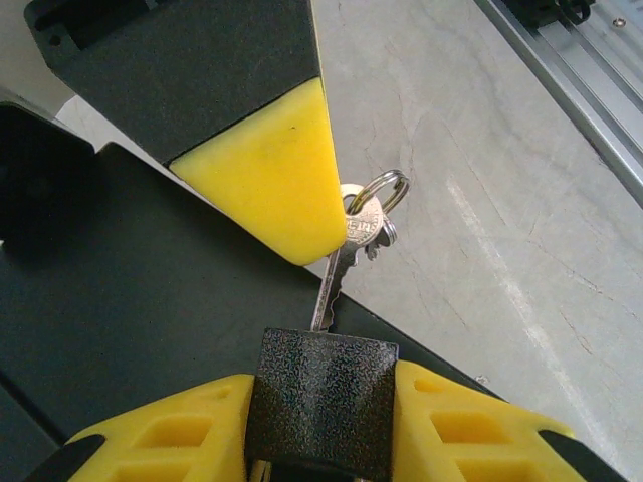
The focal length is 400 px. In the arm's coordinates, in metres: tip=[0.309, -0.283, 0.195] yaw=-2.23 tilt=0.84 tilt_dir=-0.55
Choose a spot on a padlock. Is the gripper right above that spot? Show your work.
Padlock: at (322, 398)
Spot straight below the gripper: (319, 391)
Error right in the picture ≈ 0.001 m
Error up in the picture ≈ -0.002 m
Picture right, in the arm's axes = (cos(yaw), sin(yaw)) = (cos(-2.23), sin(-2.23)) = (-0.612, -0.790)
Picture up, in the arm's axes = (-sin(yaw), cos(yaw)) = (0.790, -0.612)
Move = error right × picture right + error up × picture up = 0.001 × (-0.612, -0.790) + (-0.002) × (0.790, -0.612) = (-0.002, 0.000) m
New position = tip + move = (0.309, -0.283) + (-0.002, 0.000) = (0.307, -0.283) m
Length of the move = √((-0.002)² + 0.000²) = 0.002 m
Lined up (within 0.02 m)? 0.002 < 0.02, so yes
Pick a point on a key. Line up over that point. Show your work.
Key: at (360, 233)
Spot straight below the gripper: (319, 391)
Error right in the picture ≈ 0.011 m
Error up in the picture ≈ 0.039 m
Picture right, in the arm's axes = (cos(yaw), sin(yaw)) = (cos(-2.23), sin(-2.23)) = (-0.612, -0.790)
Picture up, in the arm's axes = (-sin(yaw), cos(yaw)) = (0.790, -0.612)
Move = error right × picture right + error up × picture up = 0.011 × (-0.612, -0.790) + 0.039 × (0.790, -0.612) = (0.024, -0.033) m
New position = tip + move = (0.309, -0.283) + (0.024, -0.033) = (0.333, -0.316) m
Length of the move = √(0.024² + (-0.033)²) = 0.041 m
Lined up before the move (within 0.02 m)? 0.041 ≥ 0.02, so no
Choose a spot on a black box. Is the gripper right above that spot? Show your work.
Black box: at (121, 301)
Spot straight below the gripper: (319, 391)
Error right in the picture ≈ -0.057 m
Error up in the picture ≈ 0.024 m
Picture right, in the arm's axes = (cos(yaw), sin(yaw)) = (cos(-2.23), sin(-2.23)) = (-0.612, -0.790)
Picture up, in the arm's axes = (-sin(yaw), cos(yaw)) = (0.790, -0.612)
Move = error right × picture right + error up × picture up = -0.057 × (-0.612, -0.790) + 0.024 × (0.790, -0.612) = (0.054, 0.030) m
New position = tip + move = (0.309, -0.283) + (0.054, 0.030) = (0.363, -0.253) m
Length of the move = √(0.054² + 0.030²) = 0.062 m
Lined up (within 0.02 m)? 0.062 ≥ 0.02, so no
